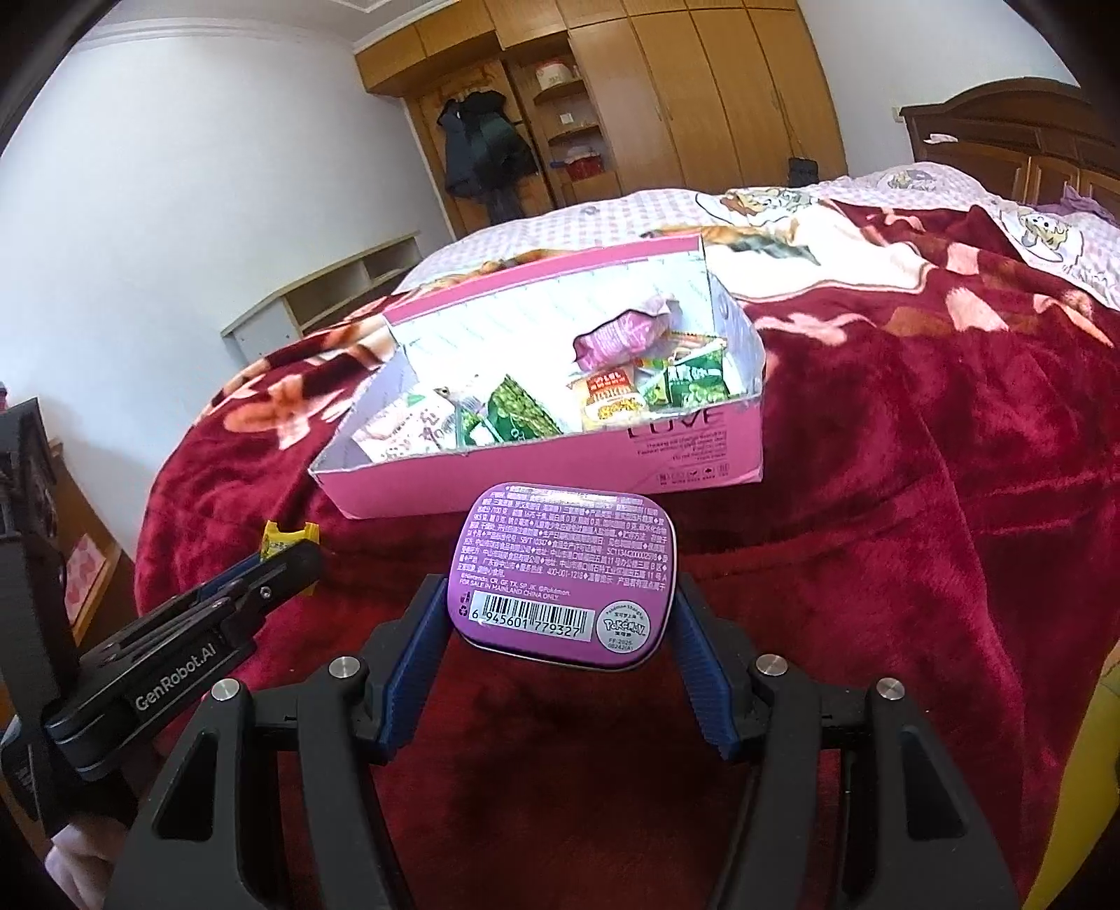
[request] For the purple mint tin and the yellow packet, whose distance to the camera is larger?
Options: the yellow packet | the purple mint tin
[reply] the yellow packet
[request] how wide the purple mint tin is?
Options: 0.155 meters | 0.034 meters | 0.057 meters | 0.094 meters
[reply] 0.057 meters
